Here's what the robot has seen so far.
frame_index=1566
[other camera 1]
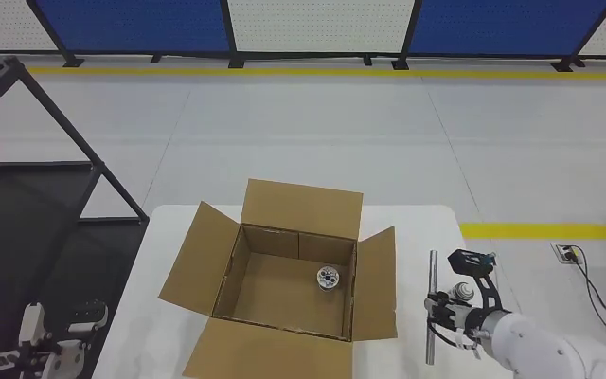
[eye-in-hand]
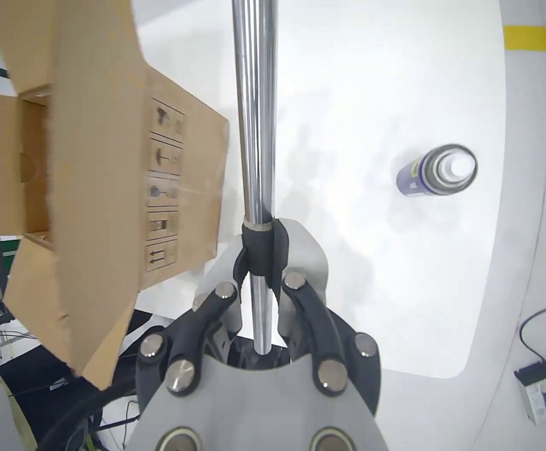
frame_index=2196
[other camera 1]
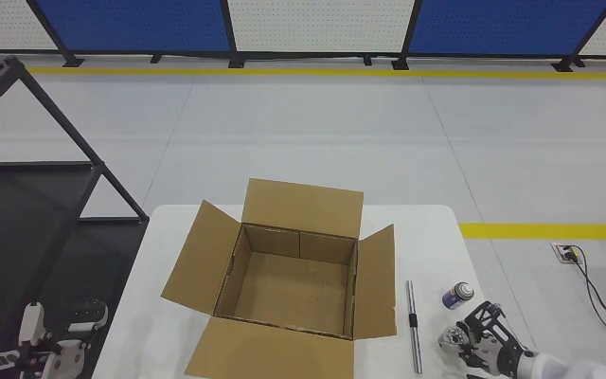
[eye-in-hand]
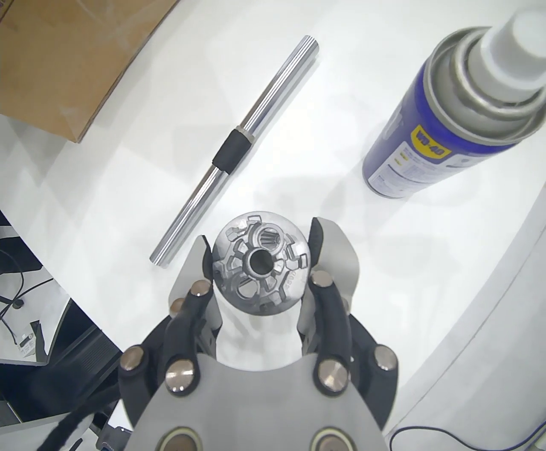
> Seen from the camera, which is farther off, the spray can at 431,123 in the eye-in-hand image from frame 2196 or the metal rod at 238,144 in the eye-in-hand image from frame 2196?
The metal rod is further.
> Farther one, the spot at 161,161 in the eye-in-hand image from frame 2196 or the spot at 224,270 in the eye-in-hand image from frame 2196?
The farther one is the spot at 161,161 in the eye-in-hand image from frame 2196.
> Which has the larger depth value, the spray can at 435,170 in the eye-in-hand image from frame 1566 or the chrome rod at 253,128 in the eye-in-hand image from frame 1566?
I think the spray can.
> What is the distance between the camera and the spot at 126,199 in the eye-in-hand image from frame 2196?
About 0.206 m.
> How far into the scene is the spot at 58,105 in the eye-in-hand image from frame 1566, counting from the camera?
The depth is 0.094 m.
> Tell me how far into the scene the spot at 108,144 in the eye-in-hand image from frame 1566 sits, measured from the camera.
Its depth is about 0.144 m.
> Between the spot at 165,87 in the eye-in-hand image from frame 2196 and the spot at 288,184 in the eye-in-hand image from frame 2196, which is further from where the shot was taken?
That's the spot at 165,87 in the eye-in-hand image from frame 2196.
